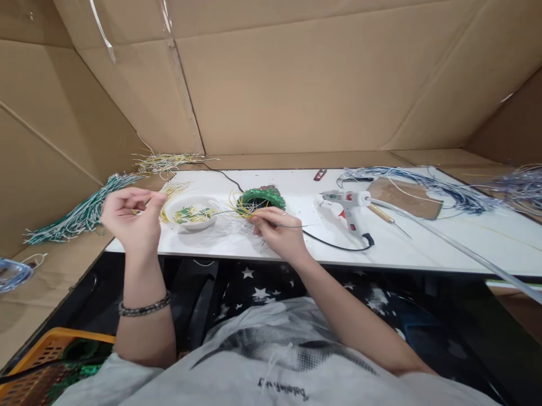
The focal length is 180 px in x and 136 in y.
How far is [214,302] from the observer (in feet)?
1.629

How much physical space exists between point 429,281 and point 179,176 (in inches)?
46.04

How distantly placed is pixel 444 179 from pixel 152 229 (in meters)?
0.708

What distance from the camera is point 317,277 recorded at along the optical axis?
0.277m

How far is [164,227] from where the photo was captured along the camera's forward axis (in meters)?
0.361

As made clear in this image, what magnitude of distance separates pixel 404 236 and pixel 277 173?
37.6cm

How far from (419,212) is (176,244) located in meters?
0.512

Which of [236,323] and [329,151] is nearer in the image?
[236,323]

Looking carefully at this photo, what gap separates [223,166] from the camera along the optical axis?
62.9 centimetres

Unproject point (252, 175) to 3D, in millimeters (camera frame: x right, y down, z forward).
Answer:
(-65, -122, 583)

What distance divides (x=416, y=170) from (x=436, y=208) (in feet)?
0.687

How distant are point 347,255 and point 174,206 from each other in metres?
0.376

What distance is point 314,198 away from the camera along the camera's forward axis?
0.484m

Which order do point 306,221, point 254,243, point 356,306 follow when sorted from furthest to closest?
point 306,221
point 254,243
point 356,306

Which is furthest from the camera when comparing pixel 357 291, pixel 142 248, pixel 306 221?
pixel 357 291

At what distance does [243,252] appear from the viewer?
32.4cm

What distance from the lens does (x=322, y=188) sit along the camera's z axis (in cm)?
52.9

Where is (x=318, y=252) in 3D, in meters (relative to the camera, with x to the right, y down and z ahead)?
(0.080, 0.115, 0.338)

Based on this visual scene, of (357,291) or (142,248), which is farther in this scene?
(357,291)

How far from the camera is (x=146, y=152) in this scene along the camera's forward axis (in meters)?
0.677

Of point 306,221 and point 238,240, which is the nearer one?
point 238,240

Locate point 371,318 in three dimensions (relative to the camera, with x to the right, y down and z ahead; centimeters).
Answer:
(13.1, 20.6, 27.5)

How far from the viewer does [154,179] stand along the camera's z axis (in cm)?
52.8
